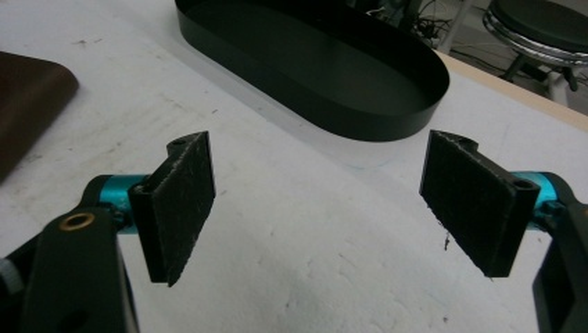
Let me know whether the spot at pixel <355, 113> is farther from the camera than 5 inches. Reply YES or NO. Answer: YES
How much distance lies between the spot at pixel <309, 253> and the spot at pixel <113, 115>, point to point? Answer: about 7.1 inches
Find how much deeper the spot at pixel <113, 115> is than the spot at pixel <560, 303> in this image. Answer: about 6.5 inches
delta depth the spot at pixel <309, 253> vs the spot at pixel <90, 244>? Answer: about 4.7 inches
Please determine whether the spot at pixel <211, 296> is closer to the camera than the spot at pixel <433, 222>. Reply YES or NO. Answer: YES
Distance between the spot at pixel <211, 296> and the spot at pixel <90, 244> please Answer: about 4.3 inches
